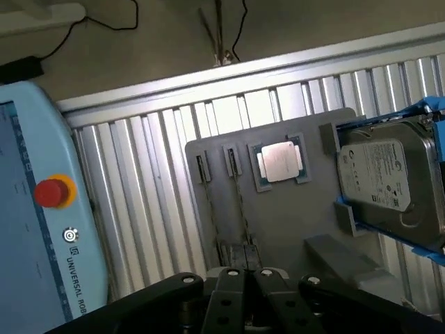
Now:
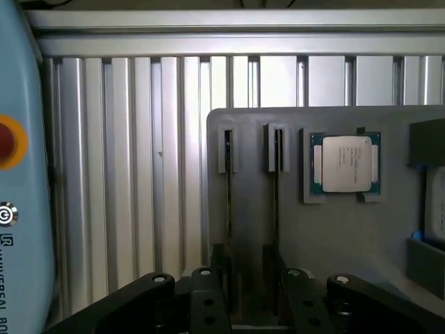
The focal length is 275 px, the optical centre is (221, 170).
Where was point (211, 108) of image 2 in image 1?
[187, 141]
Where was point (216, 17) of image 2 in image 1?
[178, 81]
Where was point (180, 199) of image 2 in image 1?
[178, 205]
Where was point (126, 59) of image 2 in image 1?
[124, 120]
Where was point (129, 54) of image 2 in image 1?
[125, 116]
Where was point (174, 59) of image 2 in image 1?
[156, 113]
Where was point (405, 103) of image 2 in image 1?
[316, 112]
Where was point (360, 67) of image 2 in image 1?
[280, 94]
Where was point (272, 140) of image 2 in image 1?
[227, 156]
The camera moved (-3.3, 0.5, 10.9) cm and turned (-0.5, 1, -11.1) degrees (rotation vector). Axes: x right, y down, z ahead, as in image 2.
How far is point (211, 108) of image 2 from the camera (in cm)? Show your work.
Same point in image 1: (187, 141)
Lens distortion: small
Corrected for the turn = (187, 141) rotated by (0.5, -1, 11.1) degrees = (189, 132)
Shift in y = 132 - 108 = 24 px
Pixels from centre = 132 - 170 = -38 px
Depth = (focal length * move down - pixels from centre * move ahead) / shift = (275 * 0.5 - (-38) * 10.9) / 24 = (137.5 - (-414.2)) / 24 = 551.7 / 24 = 23.0 cm
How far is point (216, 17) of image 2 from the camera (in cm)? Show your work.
Same point in image 1: (178, 81)
Lens distortion: small
Corrected for the turn = (178, 81) rotated by (0.5, -1, 11.1) degrees = (191, 71)
Shift in y = 71 - 17 = 54 px
Pixels from centre = 71 - 170 = -99 px
Depth = (focal length * move down - pixels from centre * move ahead) / shift = (275 * 0.5 - (-99) * 10.9) / 54 = (137.5 - (-1079.1)) / 54 = 1216.6 / 54 = 22.5 cm
